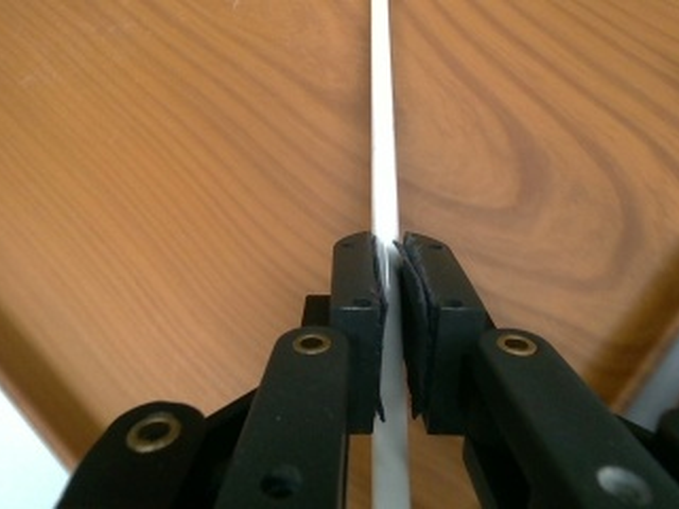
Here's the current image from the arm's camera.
**Question:** How far is the wood grain at [162, 138] from me, looking through this camera?
**Answer:** 13.6cm

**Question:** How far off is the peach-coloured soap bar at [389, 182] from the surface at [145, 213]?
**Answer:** Not in frame

